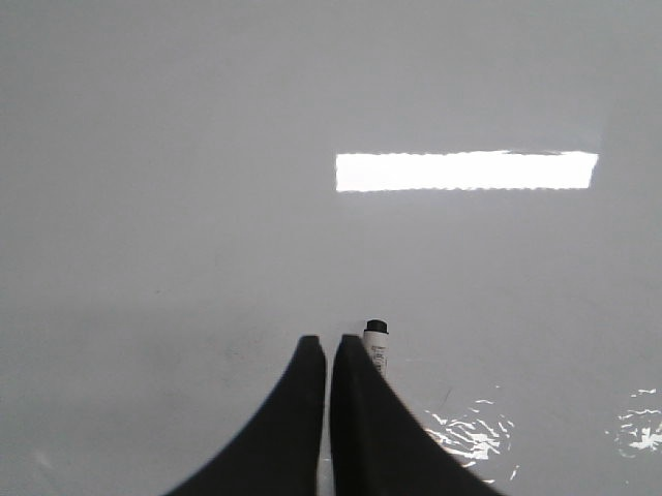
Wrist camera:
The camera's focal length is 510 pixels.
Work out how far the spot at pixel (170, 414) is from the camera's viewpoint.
That's 32.0 cm.
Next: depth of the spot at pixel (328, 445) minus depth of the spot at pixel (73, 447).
Close to -20.7 cm.
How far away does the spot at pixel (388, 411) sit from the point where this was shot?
It's 8.3 cm away.
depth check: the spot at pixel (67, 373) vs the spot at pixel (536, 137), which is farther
My answer is the spot at pixel (536, 137).
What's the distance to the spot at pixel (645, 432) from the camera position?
Depth: 33.8 cm.
